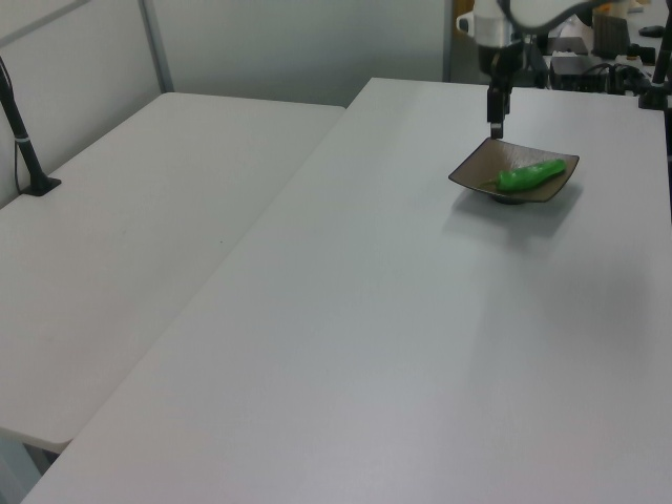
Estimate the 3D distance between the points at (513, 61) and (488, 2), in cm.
11.3
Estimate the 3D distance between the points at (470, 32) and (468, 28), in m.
0.010
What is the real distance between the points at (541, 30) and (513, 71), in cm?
16.4
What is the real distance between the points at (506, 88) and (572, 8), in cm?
23.9
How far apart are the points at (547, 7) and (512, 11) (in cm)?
4.9
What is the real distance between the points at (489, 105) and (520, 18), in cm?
20.0
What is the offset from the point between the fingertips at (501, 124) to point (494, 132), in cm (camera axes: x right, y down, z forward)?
-2.5, 2.5, -4.7
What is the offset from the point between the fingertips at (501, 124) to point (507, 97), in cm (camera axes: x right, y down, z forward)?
-0.8, -3.3, -7.5
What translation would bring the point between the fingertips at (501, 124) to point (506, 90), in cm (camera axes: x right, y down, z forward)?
-1.0, -4.4, -7.4
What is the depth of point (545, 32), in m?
0.937
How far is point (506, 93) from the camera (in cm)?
112.6
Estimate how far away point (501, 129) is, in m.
1.152
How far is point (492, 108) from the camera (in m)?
1.107
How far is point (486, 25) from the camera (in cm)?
104.8
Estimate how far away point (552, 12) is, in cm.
90.2
